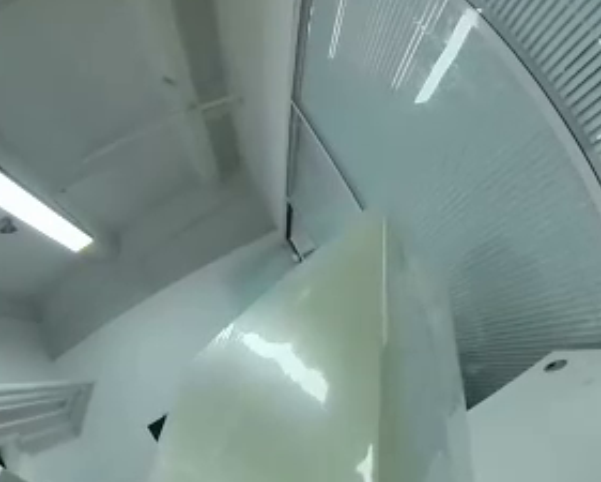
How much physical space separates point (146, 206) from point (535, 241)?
3.62m

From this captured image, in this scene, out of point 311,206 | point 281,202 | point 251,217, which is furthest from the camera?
point 251,217

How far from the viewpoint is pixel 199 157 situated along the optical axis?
3328 millimetres

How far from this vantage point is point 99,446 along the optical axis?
2.69 metres

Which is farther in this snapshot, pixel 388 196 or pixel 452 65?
pixel 388 196

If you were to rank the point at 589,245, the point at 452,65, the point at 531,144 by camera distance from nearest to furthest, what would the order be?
the point at 589,245, the point at 531,144, the point at 452,65

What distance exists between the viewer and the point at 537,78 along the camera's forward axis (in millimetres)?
605

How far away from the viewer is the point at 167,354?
10.135ft

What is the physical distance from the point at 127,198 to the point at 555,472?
146.56 inches

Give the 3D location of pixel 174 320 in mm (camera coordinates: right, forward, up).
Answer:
(-1321, 3226, -756)

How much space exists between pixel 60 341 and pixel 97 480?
5.091 ft

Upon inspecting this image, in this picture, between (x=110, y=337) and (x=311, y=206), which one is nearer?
(x=311, y=206)

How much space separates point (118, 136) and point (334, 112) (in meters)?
1.99

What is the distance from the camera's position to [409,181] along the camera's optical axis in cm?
120.7

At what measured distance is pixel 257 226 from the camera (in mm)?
3662

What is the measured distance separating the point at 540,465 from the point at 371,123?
1255 millimetres

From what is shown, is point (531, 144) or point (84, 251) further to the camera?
point (84, 251)

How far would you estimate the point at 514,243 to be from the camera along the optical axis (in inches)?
32.12

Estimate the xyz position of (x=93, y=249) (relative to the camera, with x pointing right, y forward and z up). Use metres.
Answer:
(-2.257, 3.381, 0.025)

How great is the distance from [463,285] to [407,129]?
58.8 centimetres

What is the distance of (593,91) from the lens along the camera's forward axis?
0.50 meters

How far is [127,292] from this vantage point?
3.33 meters

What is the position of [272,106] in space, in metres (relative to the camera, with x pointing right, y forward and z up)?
(-0.184, 2.151, 0.866)
